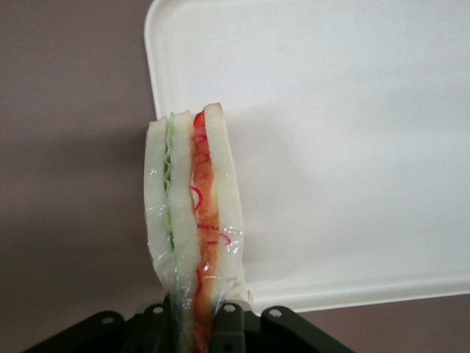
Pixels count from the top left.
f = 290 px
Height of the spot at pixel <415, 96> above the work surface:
0.0 cm
